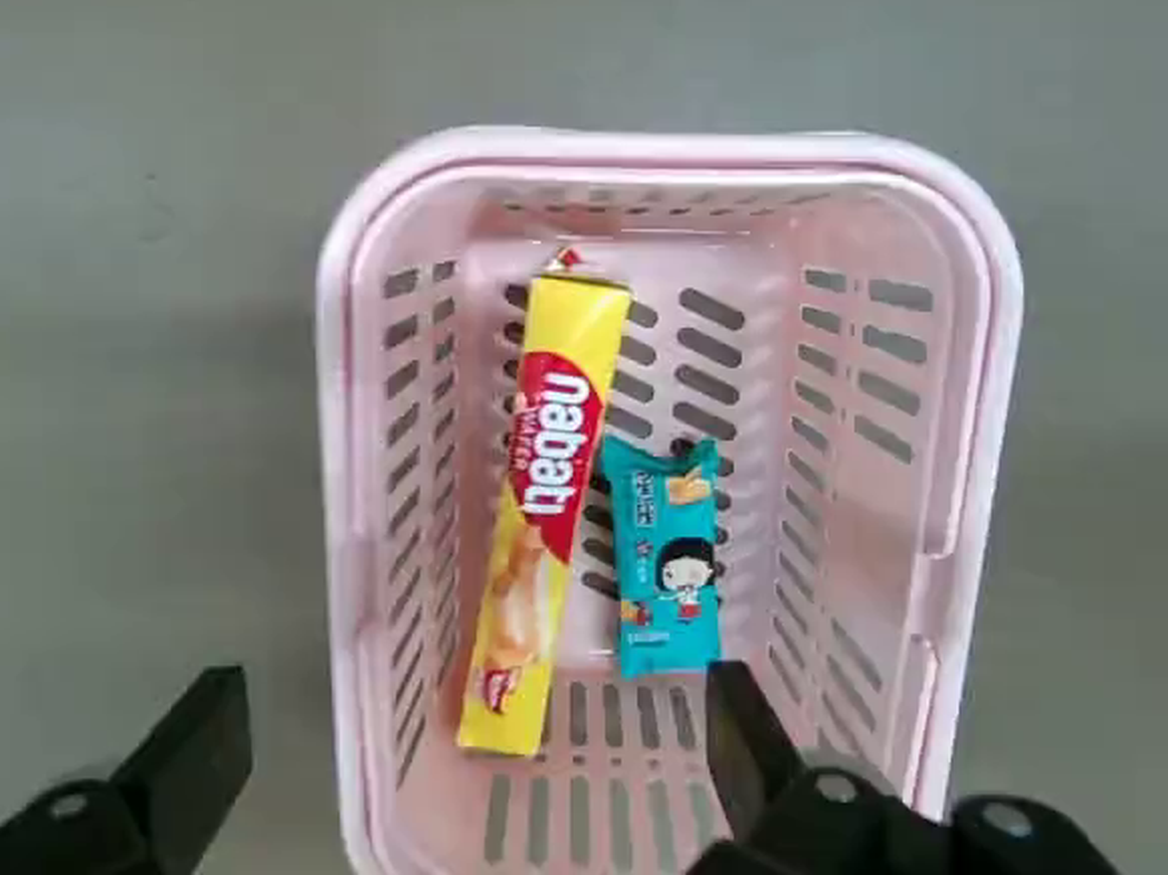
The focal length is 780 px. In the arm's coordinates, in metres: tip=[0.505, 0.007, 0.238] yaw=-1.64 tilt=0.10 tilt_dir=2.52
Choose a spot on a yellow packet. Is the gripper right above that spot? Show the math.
Yellow packet: at (543, 495)
Where the gripper would land: (525, 466)
Gap right in the image ≈ 0.007 m
Gap up in the image ≈ -0.012 m
Image right, in the arm's axes = (cos(yaw), sin(yaw)) = (cos(-1.64), sin(-1.64)) = (-0.069, -0.998)
Image up, in the arm's axes = (-sin(yaw), cos(yaw)) = (0.998, -0.069)
Move = gap right · image right + gap up · image up = 0.007 · (-0.069, -0.998) + (-0.012) · (0.998, -0.069) = (-0.012, -0.006) m
New position = tip + move = (0.505, 0.007) + (-0.012, -0.006) = (0.493, 0.001) m
Length of the move = √((-0.012)² + (-0.006)²) = 0.013 m
Lined up (within 0.02 m)? 0.013 < 0.02, so yes
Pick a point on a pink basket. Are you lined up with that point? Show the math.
Pink basket: at (354, 511)
Where the gripper would land: (525, 466)
Gap right in the image ≈ -0.049 m
Gap up in the image ≈ 0.002 m
Image right, in the arm's axes = (cos(yaw), sin(yaw)) = (cos(-1.64), sin(-1.64)) = (-0.069, -0.998)
Image up, in the arm's axes = (-sin(yaw), cos(yaw)) = (0.998, -0.069)
Move = gap right · image right + gap up · image up = -0.049 · (-0.069, -0.998) + 0.002 · (0.998, -0.069) = (0.005, 0.049) m
New position = tip + move = (0.505, 0.007) + (0.005, 0.049) = (0.510, 0.056) m
Length of the move = √(0.005² + 0.049²) = 0.049 m
Lined up (within 0.02 m)? 0.049 ≥ 0.02, so no
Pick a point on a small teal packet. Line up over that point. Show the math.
Small teal packet: at (668, 556)
Where the gripper would land: (525, 466)
Gap right in the image ≈ 0.062 m
Gap up in the image ≈ -0.061 m
Image right, in the arm's axes = (cos(yaw), sin(yaw)) = (cos(-1.64), sin(-1.64)) = (-0.069, -0.998)
Image up, in the arm's axes = (-sin(yaw), cos(yaw)) = (0.998, -0.069)
Move = gap right · image right + gap up · image up = 0.062 · (-0.069, -0.998) + (-0.061) · (0.998, -0.069) = (-0.065, -0.058) m
New position = tip + move = (0.505, 0.007) + (-0.065, -0.058) = (0.440, -0.051) m
Length of the move = √((-0.065)² + (-0.058)²) = 0.087 m
Lined up already (within 0.02 m)? 0.087 ≥ 0.02, so no
